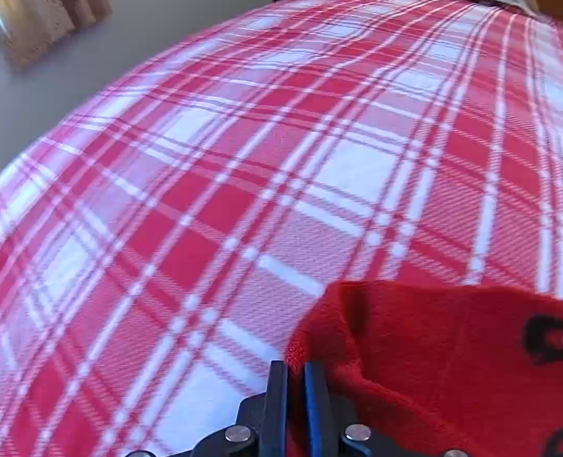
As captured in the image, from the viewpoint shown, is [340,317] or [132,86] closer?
[340,317]

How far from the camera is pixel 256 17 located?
55.7 centimetres

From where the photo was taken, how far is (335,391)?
0.105 metres

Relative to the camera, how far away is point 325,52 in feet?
1.176

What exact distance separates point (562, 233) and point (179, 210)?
24.8 centimetres

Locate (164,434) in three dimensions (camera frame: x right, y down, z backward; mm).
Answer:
(-56, 93, -119)

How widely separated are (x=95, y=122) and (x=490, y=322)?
441 millimetres

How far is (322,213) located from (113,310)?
5.35 inches

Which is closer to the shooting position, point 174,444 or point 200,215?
point 174,444

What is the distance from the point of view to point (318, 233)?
6.69 inches

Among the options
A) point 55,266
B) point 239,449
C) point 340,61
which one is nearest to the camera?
point 239,449

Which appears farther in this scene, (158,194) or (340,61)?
(340,61)

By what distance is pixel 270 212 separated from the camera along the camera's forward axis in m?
0.187

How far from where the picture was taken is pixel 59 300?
7.25 inches

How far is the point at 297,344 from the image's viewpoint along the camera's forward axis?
11.5 cm

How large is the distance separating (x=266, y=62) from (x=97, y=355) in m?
0.350

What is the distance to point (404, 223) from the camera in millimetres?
163

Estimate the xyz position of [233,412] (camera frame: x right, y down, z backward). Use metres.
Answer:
(-0.022, 0.079, -0.121)

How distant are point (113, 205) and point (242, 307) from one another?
15.1 cm

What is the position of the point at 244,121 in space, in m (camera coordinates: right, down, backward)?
(-0.031, -0.092, -0.262)

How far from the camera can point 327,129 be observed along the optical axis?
22.8cm

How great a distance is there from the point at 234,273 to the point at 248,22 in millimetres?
572

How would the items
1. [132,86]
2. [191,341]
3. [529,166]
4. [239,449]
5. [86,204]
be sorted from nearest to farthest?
[239,449], [191,341], [529,166], [86,204], [132,86]
